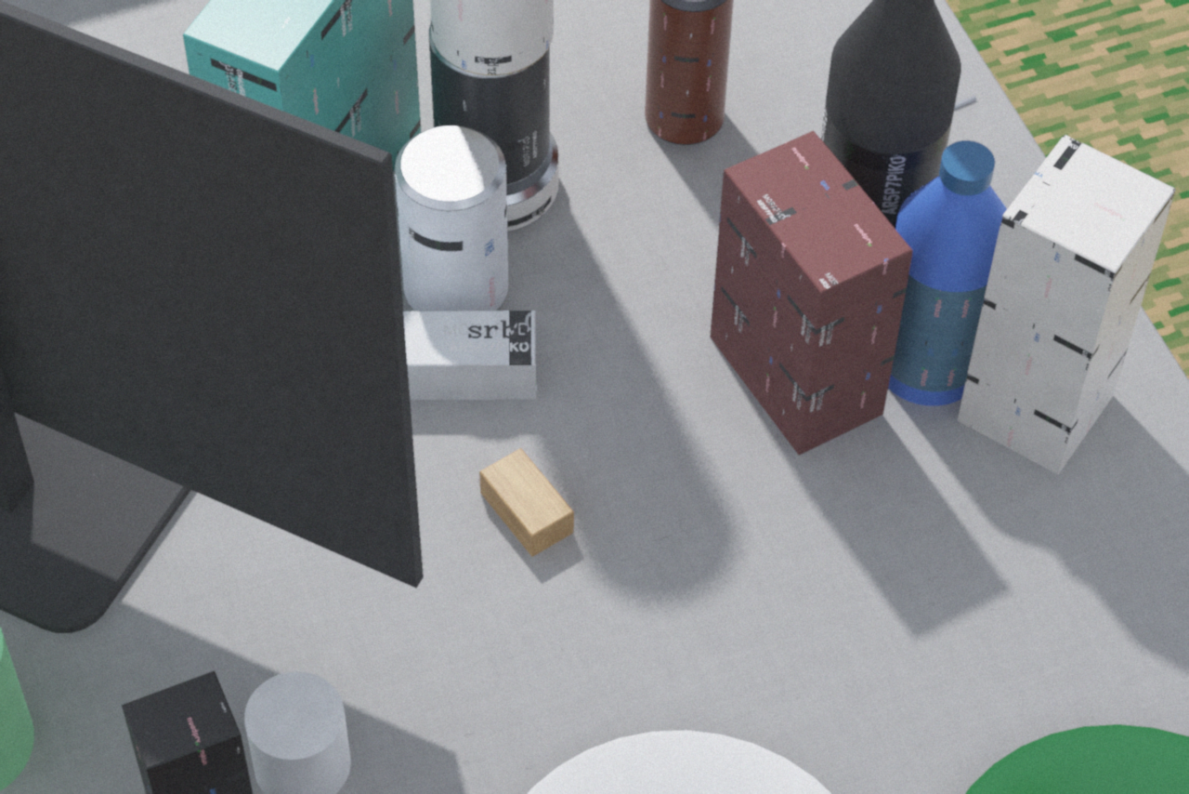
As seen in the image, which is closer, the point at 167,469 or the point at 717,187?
the point at 167,469

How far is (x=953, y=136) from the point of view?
1.736 m

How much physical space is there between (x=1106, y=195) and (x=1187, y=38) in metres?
1.355

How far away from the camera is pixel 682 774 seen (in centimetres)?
144.6

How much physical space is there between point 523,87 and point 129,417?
0.328m

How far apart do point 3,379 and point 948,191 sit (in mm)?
544

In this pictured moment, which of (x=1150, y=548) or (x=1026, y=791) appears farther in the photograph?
(x=1150, y=548)

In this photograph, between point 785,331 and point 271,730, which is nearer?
point 271,730

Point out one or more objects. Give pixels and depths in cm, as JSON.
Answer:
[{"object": "cylinder", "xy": [297, 735], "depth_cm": 140.6}, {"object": "block", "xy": [527, 502], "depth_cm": 153.4}]

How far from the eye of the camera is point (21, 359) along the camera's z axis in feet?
4.739

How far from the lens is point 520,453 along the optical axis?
1.554 metres

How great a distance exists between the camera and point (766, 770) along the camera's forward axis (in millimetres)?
1443

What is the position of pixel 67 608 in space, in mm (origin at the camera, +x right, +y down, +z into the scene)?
(-303, 122, 1504)

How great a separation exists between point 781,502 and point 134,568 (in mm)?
385

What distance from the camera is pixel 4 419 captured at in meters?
1.487

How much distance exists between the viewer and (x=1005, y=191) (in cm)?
170.8

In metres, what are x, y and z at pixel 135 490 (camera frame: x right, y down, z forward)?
(-0.273, 0.055, 1.552)

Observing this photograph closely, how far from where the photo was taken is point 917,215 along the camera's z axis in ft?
4.929
